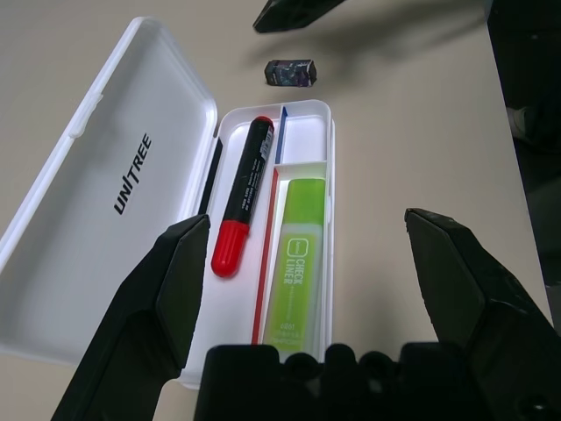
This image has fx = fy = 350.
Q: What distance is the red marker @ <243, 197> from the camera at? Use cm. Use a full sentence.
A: The camera sees the red marker @ <243, 197> at a depth of 21.8 cm.
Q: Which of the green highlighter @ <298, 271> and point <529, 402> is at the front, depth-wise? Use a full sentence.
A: When the green highlighter @ <298, 271> and point <529, 402> are compared by distance to the camera, the closer is point <529, 402>.
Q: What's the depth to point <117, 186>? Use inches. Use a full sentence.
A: The distance from the camera to point <117, 186> is 6.9 in.
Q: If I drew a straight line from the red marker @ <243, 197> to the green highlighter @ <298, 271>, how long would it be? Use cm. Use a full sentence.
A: The real-world distance between the red marker @ <243, 197> and the green highlighter @ <298, 271> is approximately 6.2 cm.
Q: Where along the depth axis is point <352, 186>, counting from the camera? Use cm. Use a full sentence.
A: Point <352, 186> has a depth from the camera of 22.7 cm.
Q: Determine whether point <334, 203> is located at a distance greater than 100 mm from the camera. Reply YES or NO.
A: YES
